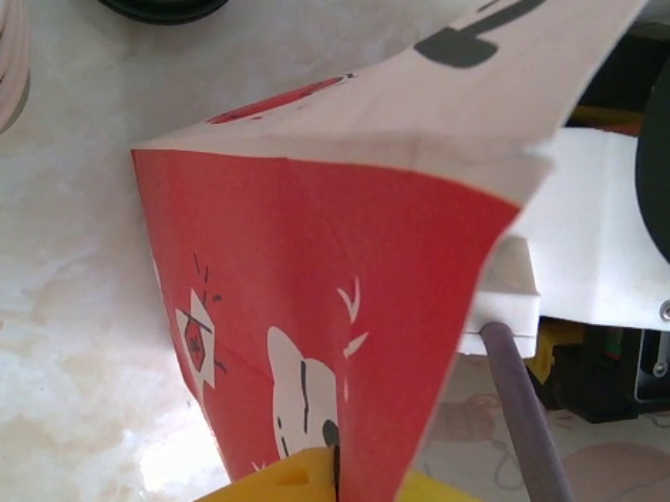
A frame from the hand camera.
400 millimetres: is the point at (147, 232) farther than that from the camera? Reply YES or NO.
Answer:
NO
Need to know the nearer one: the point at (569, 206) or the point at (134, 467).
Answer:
point at (569, 206)
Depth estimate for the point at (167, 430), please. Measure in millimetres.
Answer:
296
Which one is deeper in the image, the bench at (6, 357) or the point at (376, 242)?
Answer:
bench at (6, 357)
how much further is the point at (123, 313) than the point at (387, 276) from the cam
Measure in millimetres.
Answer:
217
